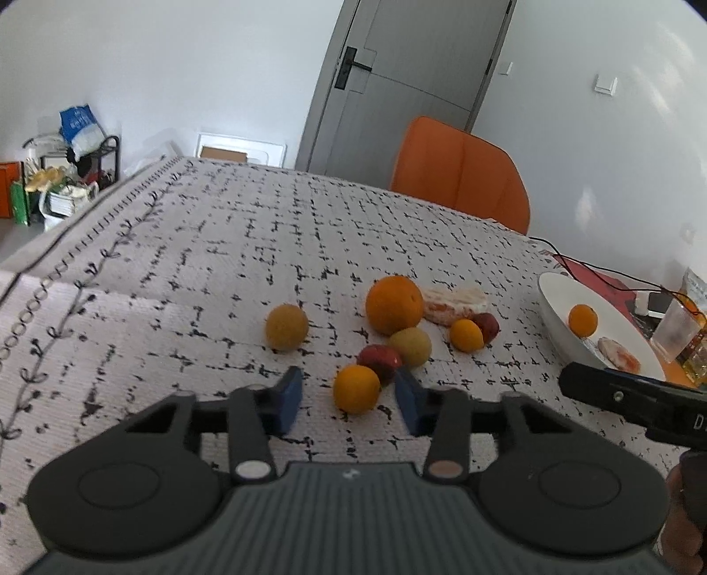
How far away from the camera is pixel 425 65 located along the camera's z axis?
135.4 cm

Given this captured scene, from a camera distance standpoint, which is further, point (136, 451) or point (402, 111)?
point (402, 111)

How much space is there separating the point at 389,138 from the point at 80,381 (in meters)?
1.729

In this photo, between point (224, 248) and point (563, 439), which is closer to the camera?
point (563, 439)

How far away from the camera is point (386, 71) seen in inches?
53.46

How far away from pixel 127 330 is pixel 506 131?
5.448ft

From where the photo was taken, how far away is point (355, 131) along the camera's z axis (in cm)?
152.8

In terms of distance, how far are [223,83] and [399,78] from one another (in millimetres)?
874

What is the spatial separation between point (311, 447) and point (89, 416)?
0.106 metres

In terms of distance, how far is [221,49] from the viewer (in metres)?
1.155

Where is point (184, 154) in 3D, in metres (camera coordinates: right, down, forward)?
(-0.857, -0.727, 1.425)

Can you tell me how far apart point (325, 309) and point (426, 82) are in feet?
5.491

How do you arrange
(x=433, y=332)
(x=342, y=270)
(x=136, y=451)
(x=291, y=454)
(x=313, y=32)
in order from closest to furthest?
(x=136, y=451), (x=291, y=454), (x=433, y=332), (x=342, y=270), (x=313, y=32)

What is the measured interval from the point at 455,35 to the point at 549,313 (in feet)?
5.692

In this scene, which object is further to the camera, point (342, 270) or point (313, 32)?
point (313, 32)

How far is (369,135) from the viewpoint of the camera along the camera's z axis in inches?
61.13

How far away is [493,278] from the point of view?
35.9cm

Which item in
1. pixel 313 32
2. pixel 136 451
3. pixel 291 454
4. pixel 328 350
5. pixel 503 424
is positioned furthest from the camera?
pixel 313 32

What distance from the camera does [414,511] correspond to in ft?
0.156

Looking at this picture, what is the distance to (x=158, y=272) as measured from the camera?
0.199 metres

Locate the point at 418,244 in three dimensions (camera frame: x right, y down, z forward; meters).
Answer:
(0.076, -0.057, 0.361)

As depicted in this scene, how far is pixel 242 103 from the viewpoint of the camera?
1.345 m

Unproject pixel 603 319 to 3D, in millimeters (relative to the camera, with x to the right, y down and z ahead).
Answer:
(328, 31, 332)
